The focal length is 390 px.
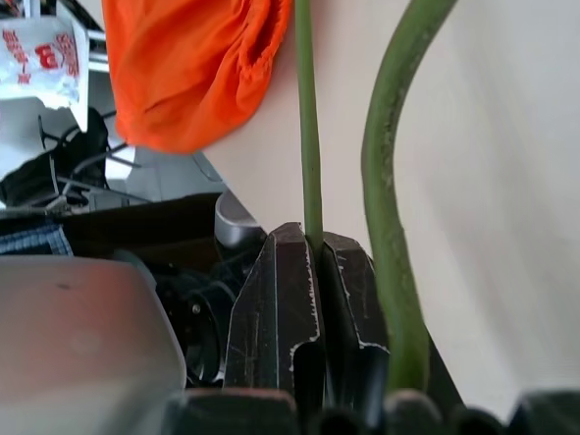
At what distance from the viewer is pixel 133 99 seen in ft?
0.94

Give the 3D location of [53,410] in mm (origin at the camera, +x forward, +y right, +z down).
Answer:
(215, -134, 110)

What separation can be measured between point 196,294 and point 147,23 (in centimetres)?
22.7

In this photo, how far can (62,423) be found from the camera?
0.709 ft

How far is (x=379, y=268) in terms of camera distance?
65 millimetres

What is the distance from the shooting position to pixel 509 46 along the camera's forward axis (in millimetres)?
132

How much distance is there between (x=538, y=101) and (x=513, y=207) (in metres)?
0.04

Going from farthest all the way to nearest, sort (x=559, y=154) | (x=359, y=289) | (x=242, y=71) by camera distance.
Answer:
(x=242, y=71), (x=559, y=154), (x=359, y=289)

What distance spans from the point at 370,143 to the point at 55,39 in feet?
4.76

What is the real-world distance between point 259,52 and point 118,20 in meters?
0.17

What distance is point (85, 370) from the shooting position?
22.8cm

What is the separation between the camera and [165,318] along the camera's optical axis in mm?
294

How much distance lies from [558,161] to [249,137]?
170mm

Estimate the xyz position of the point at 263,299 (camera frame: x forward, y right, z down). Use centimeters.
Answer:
(6.5, -0.4, 1.4)

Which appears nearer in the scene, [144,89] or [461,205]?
[461,205]

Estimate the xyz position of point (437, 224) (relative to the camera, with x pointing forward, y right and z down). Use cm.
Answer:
(15.9, 6.0, 0.3)

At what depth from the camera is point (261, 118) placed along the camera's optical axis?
235mm

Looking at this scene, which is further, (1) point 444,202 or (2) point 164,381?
(2) point 164,381

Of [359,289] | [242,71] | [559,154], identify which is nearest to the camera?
[359,289]

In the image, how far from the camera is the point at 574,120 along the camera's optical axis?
120 mm

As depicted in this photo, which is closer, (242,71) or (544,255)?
(544,255)

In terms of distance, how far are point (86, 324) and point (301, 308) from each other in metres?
0.23

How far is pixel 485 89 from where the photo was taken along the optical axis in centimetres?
14.1
